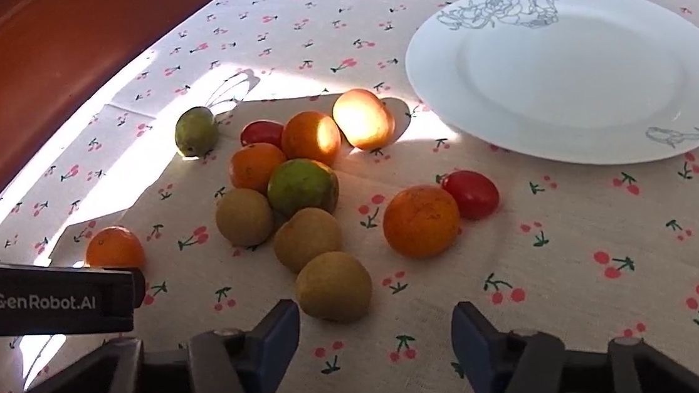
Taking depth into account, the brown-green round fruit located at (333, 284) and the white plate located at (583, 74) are 195mm apart.
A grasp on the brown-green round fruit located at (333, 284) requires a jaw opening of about 29mm.
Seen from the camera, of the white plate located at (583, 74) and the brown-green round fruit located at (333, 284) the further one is the white plate.
